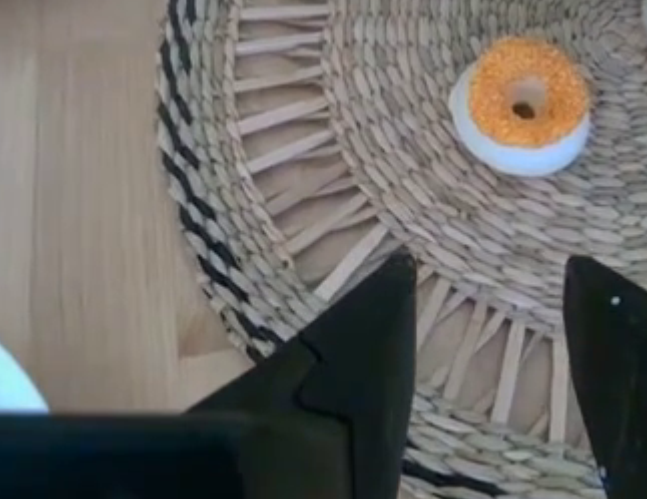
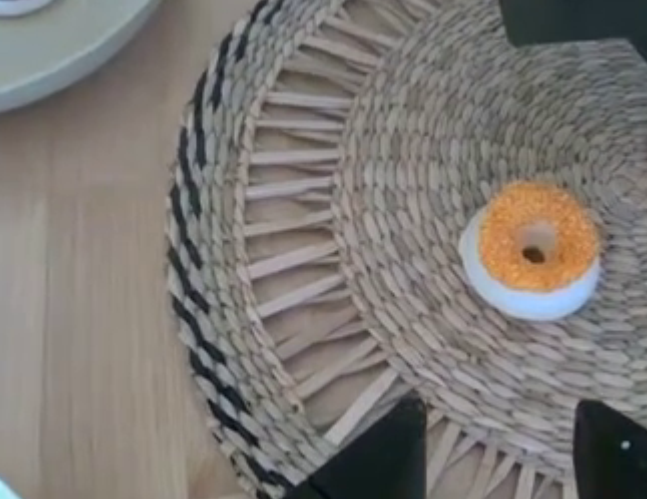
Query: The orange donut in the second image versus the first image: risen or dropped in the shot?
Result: Dropped
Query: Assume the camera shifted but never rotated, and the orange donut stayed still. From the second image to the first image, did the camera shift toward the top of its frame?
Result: No
